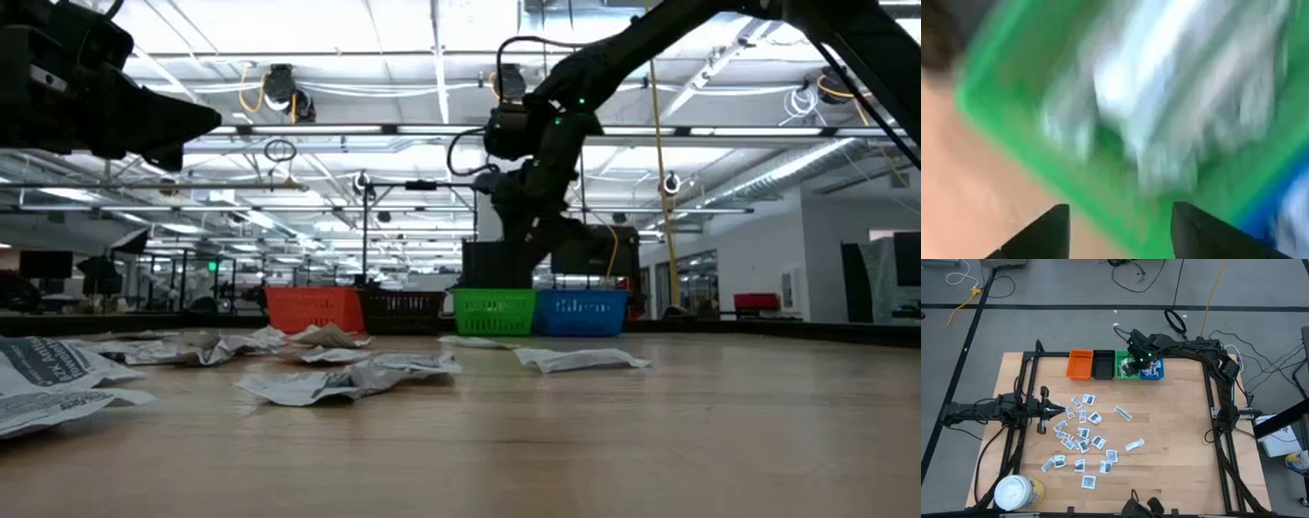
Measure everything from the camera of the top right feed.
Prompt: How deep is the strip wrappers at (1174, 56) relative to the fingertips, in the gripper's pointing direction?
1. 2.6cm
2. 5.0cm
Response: 2.

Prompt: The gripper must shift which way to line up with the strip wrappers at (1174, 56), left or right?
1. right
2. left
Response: 1.

